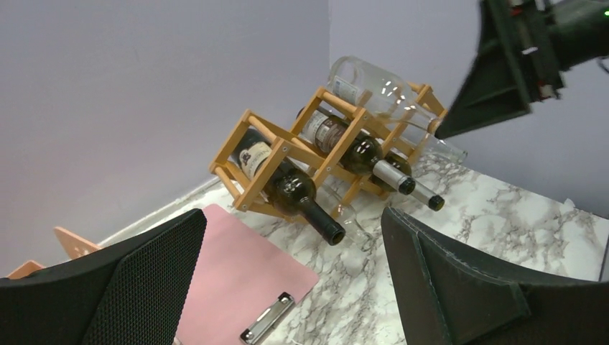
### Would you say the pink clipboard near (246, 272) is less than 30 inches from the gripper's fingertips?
yes

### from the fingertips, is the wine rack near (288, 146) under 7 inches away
no

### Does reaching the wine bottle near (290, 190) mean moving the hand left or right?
left

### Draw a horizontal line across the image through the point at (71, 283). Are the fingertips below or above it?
above

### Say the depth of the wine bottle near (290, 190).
roughly 18.1 inches

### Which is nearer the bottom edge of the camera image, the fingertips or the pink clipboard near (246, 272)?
the pink clipboard near (246, 272)

